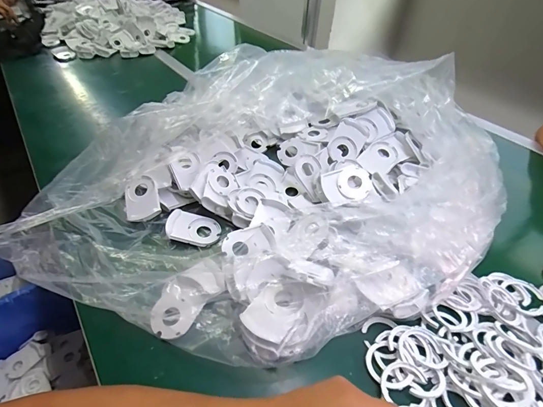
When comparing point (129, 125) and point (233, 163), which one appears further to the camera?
point (233, 163)

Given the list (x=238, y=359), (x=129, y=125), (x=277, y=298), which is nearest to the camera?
(x=238, y=359)

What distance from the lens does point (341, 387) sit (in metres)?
0.288

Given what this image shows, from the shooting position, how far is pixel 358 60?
645 millimetres

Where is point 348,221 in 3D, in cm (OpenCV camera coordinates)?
(10.8, 2.6, 47.4)

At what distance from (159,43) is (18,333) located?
1.004 metres

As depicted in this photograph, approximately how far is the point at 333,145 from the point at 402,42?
4.723ft

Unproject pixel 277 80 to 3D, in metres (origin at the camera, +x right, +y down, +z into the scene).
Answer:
(0.009, -0.223, 0.591)

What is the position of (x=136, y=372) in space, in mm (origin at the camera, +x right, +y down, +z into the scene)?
(-165, 205, 375)

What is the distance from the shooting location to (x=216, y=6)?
2.028m

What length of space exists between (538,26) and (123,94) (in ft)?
5.892

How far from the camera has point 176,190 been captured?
561 mm

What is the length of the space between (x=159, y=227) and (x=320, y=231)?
256 millimetres

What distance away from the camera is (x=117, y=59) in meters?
1.074

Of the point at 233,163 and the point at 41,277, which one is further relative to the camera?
the point at 233,163

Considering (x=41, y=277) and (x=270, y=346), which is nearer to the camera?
(x=270, y=346)

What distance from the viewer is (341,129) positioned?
0.605 meters

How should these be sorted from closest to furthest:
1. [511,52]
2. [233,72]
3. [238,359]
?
[238,359], [233,72], [511,52]

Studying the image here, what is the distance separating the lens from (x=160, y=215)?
1.741 feet

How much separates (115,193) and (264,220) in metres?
0.264

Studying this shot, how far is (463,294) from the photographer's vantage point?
0.446 m

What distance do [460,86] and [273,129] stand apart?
5.215ft

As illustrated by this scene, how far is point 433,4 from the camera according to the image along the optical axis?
157.4cm
